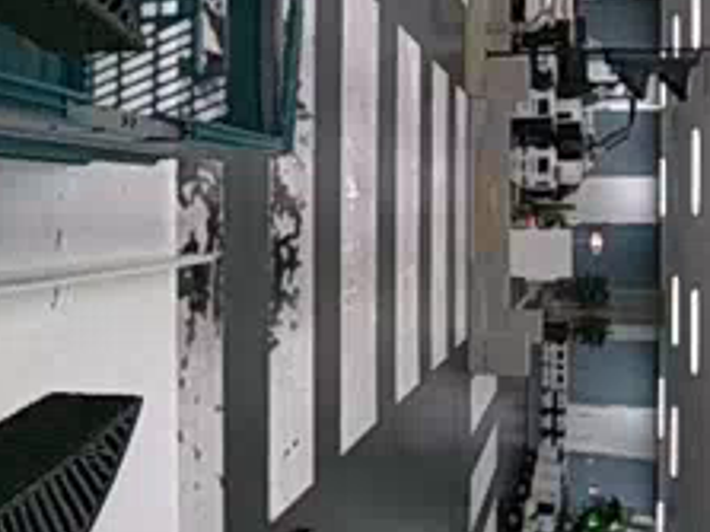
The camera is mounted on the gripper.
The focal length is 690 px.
As for pixel (256,97) and pixel (501,387), the farther away is pixel (501,387).
The range from the camera to pixel (68,160) is 46 centimeters.
Pixel (122,326) appears at a camera distance of 53 centimeters.
From where the picture was taken, pixel (647,269) is about 1342 centimeters away.
In this photo, of pixel (692,7) and pixel (97,176), the one closer to the camera is pixel (97,176).
